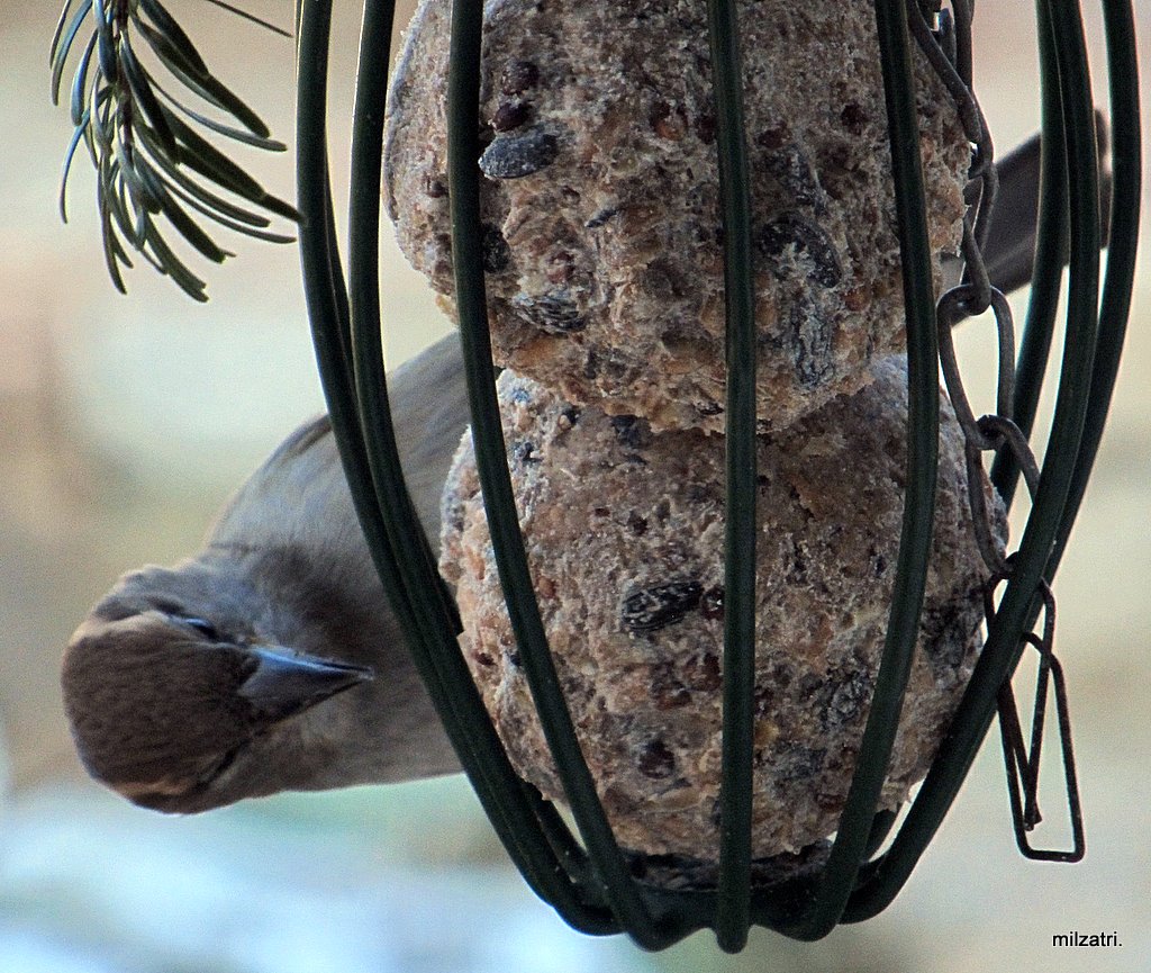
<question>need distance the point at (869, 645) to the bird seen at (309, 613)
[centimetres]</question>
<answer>10.8 centimetres.</answer>
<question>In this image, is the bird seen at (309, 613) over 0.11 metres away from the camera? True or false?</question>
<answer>True.</answer>
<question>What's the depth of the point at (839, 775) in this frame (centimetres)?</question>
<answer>17.6 centimetres.</answer>
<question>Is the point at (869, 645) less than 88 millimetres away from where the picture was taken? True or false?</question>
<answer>False.</answer>
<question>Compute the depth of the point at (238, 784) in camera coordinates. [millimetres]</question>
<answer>256 millimetres.</answer>
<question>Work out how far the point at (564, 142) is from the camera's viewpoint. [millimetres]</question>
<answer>162 millimetres.</answer>
